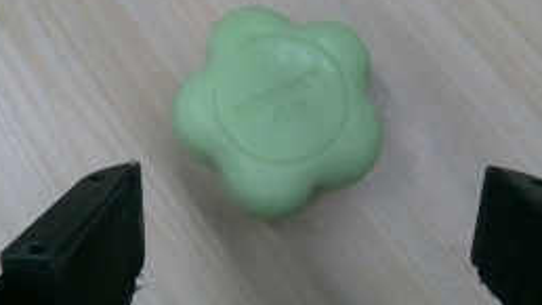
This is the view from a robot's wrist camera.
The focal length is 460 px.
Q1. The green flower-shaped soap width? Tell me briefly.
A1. Edge to edge, the green flower-shaped soap spans 61 mm.

